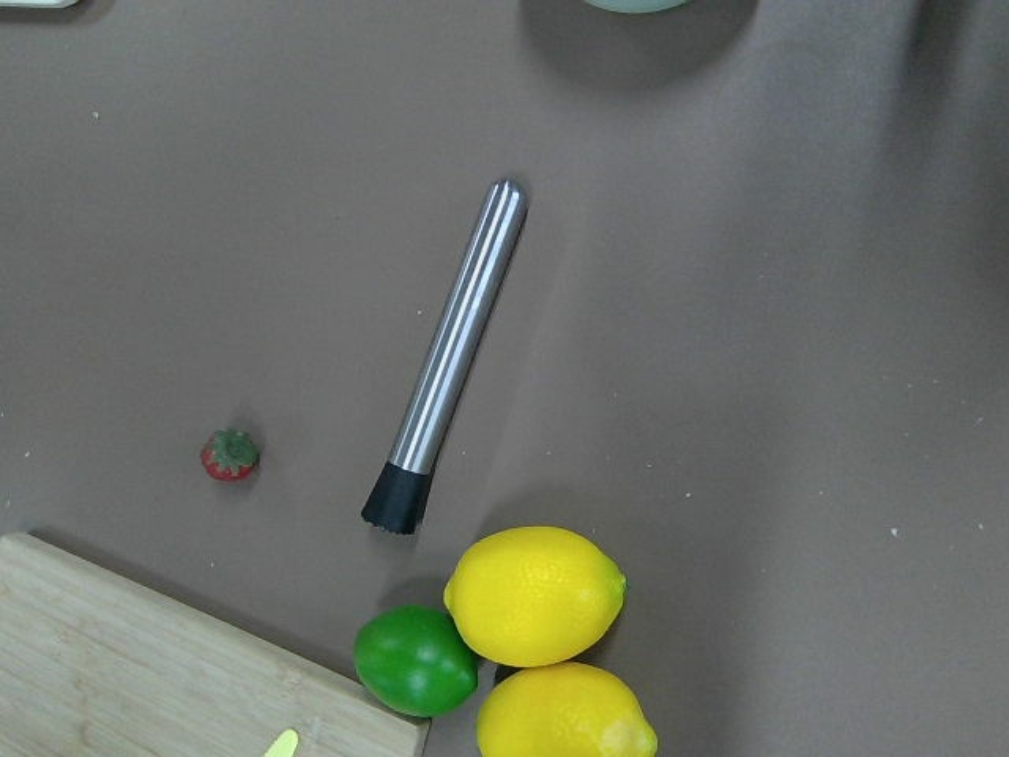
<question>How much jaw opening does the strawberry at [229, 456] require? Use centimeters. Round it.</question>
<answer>3 centimeters.</answer>
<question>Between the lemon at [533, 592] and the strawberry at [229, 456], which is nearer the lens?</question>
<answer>The lemon.</answer>
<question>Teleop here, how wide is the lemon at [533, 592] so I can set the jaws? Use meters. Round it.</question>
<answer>0.08 meters.</answer>
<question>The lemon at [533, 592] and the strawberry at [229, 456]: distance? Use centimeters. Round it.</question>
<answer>21 centimeters.</answer>
